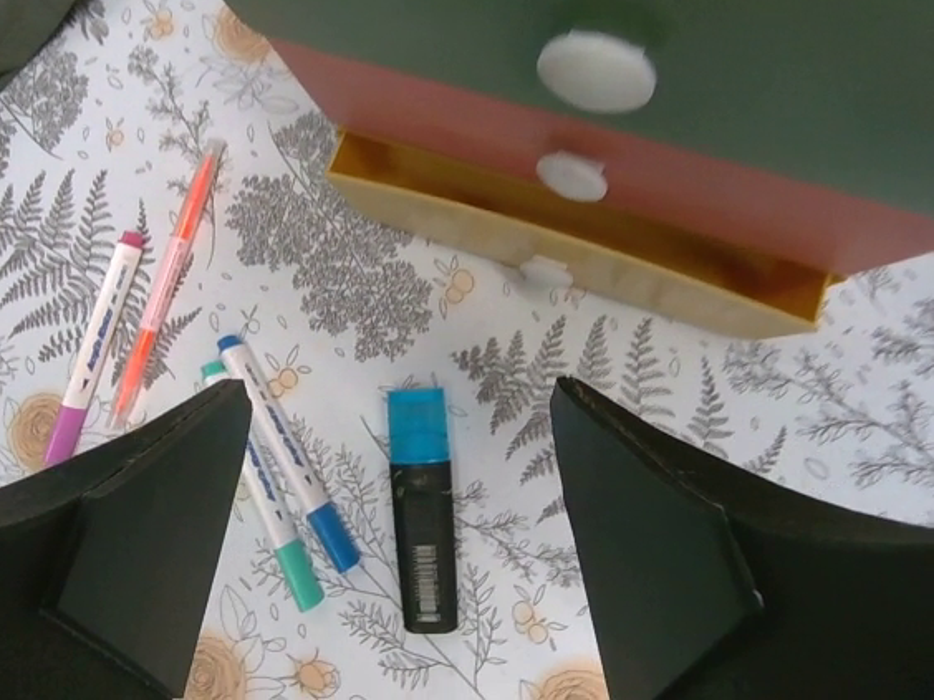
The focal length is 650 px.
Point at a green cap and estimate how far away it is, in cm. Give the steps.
Position in the image: (292, 558)
Endpoints: (287, 545), (312, 606)
Size in the image = √((312 − 287)² + (606 − 545)²) = 66 px
Physical size ≈ 3.0 cm
Distance = focal length × physical size ÷ size in the image = 650 × 3.0 ÷ 66 = 29.5 cm
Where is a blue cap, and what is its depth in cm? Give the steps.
Position in the image: (416, 409)
Endpoints: (417, 389), (420, 463)
Size in the image = √((420 − 417)² + (463 − 389)²) = 74 px
Physical size ≈ 3.2 cm
Distance = focal length × physical size ÷ size in the image = 650 × 3.2 ÷ 74 = 28.1 cm
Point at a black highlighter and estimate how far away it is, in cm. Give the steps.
Position in the image: (421, 464)
Endpoints: (415, 389), (429, 633)
Size in the image = √((429 − 415)² + (633 − 389)²) = 244 px
Physical size ≈ 10.5 cm
Distance = focal length × physical size ÷ size in the image = 650 × 10.5 ÷ 244 = 28.0 cm
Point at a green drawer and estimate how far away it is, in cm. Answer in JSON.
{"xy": [785, 30], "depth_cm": 10.0}
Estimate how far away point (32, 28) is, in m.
0.35
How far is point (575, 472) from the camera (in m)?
0.13
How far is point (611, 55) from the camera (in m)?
0.11
